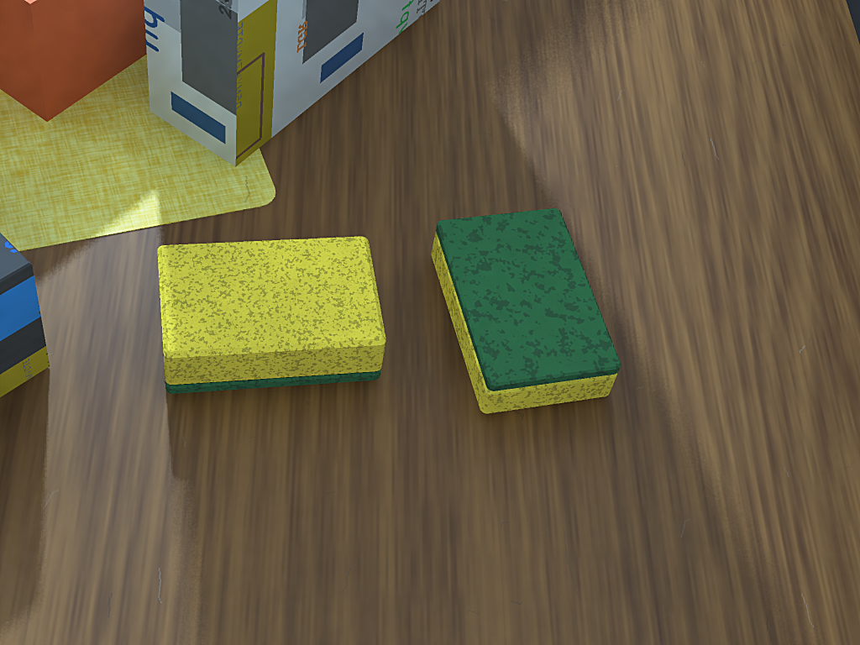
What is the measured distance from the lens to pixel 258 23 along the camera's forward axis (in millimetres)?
606

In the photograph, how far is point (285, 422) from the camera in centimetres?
58.0

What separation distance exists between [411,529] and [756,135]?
31.4 centimetres

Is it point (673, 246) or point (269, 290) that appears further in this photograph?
point (673, 246)

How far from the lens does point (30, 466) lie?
0.552 metres

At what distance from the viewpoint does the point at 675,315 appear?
0.644m

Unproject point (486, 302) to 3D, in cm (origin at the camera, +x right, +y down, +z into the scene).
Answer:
(2.6, -0.9, 60.2)

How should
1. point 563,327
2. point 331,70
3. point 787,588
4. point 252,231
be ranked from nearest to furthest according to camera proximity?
point 787,588
point 563,327
point 252,231
point 331,70

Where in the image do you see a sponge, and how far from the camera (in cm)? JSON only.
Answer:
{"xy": [269, 314], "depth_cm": 57.7}

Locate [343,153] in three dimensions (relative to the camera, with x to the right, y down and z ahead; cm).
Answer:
(-4.4, -8.6, 68.1)

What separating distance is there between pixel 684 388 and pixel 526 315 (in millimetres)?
84

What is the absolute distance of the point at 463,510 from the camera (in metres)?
0.565

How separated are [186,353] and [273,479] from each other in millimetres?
64

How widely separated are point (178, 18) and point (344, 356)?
6.98 inches

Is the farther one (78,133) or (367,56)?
(367,56)

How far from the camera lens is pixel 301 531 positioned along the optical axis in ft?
1.804

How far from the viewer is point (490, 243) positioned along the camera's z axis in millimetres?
623

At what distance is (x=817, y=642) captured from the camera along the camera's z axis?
54.9cm
